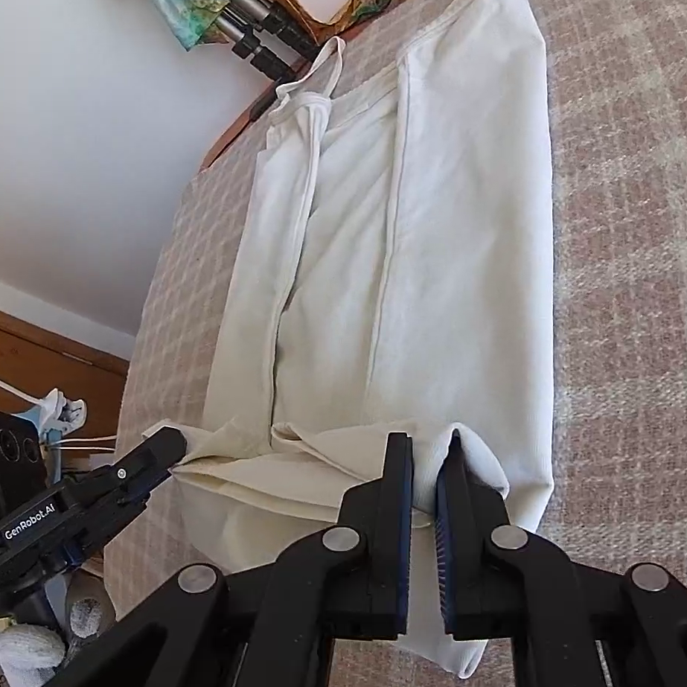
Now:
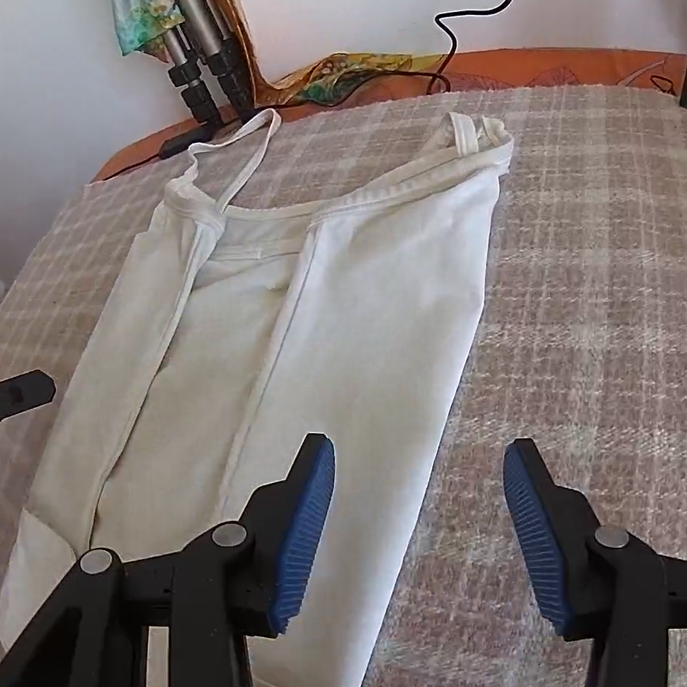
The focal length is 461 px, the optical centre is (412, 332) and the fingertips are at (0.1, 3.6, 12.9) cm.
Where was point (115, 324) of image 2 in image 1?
[260, 219]
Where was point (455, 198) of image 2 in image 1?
out of view
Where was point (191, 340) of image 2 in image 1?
[331, 182]
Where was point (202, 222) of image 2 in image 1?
[313, 103]
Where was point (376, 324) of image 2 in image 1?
[474, 88]
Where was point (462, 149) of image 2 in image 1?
out of view
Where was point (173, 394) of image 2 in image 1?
[328, 221]
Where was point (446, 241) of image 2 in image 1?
[500, 17]
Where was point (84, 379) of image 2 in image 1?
[244, 267]
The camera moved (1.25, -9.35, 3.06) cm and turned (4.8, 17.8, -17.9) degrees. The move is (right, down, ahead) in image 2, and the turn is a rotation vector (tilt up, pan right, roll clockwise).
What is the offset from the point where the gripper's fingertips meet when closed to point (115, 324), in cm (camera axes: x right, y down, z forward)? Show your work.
Same point in image 1: (260, 219)
Lens distortion: too large to triangulate
Depth ≈ 22.6 cm
Right of the camera ≈ -17.2 cm
Down from the camera ≈ -0.4 cm
Offset = (right, down, depth) − fingertips = (-17.2, -0.4, 22.6) − (0.1, 3.6, 12.9) = (-17.3, -4.0, 9.7) cm
Between the fingers? no
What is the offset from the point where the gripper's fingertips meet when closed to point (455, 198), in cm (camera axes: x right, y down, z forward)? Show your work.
Same point in image 1: out of view, so can't triangulate
Depth ≈ 18.4 cm
Right of the camera ≈ 1.8 cm
Down from the camera ≈ -5.5 cm
Offset = (right, down, depth) − fingertips = (1.8, -5.5, 18.4) − (0.1, 3.6, 12.9) = (1.7, -9.1, 5.5) cm
Between the fingers? no
